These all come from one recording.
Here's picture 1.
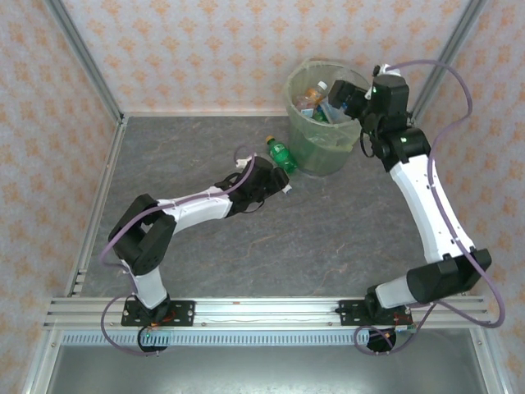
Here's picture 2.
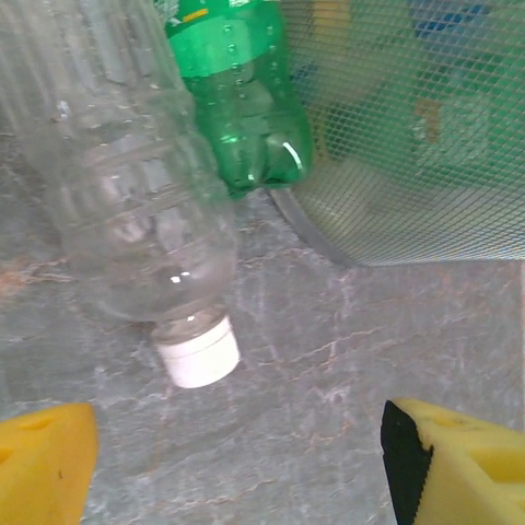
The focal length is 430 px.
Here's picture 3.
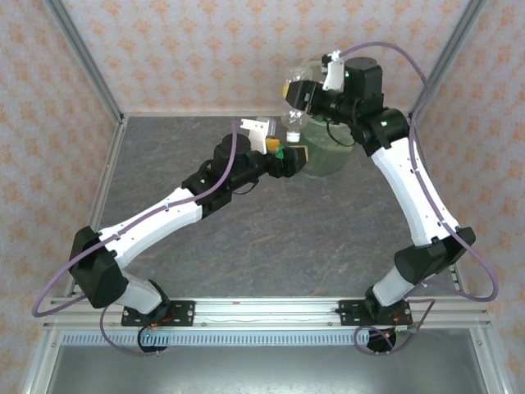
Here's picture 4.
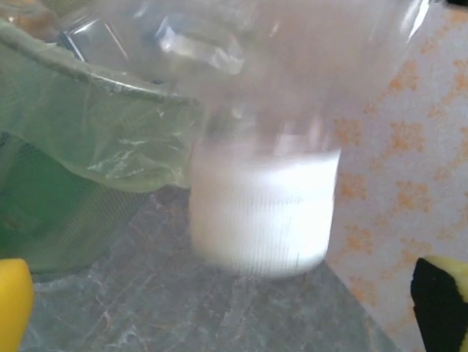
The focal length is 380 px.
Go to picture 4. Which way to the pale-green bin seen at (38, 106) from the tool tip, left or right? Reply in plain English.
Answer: Aligning the TCP with the pale-green bin seen at (38, 106) requires a shift to the left.
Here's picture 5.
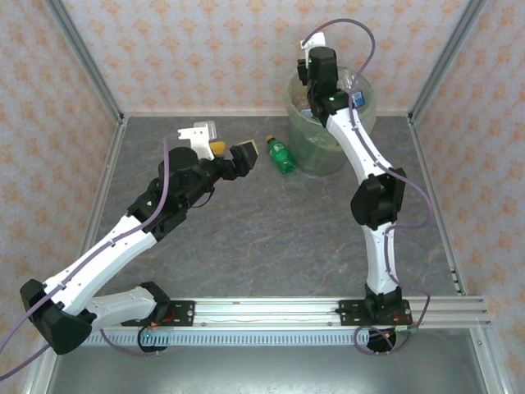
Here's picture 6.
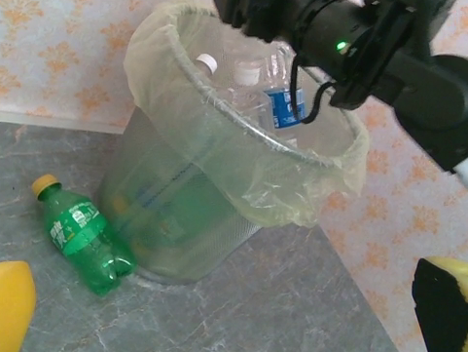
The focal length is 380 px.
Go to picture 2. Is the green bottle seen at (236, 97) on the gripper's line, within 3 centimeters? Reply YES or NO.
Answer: NO.
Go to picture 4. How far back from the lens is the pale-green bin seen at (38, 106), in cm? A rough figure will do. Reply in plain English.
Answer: The pale-green bin seen at (38, 106) lies at roughly 22 centimeters from the camera.
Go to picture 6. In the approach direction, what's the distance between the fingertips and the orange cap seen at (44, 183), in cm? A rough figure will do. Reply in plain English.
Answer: Depth-wise, along the approach, the orange cap seen at (44, 183) lies in front of the fingers by 32 centimeters.
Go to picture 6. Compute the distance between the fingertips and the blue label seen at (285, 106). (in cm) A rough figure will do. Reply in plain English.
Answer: From the end effector fingertips to the blue label seen at (285, 106) it is 42 centimeters.
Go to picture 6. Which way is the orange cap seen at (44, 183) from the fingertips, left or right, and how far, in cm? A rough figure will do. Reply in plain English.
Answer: Measured sideways from the fingers, the position of the orange cap seen at (44, 183) is 22 centimeters left.
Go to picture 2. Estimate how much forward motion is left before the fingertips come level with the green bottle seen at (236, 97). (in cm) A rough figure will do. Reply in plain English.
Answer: Moving straight along its axis, the tool tip reaches the level of the green bottle seen at (236, 97) after 12 centimeters.
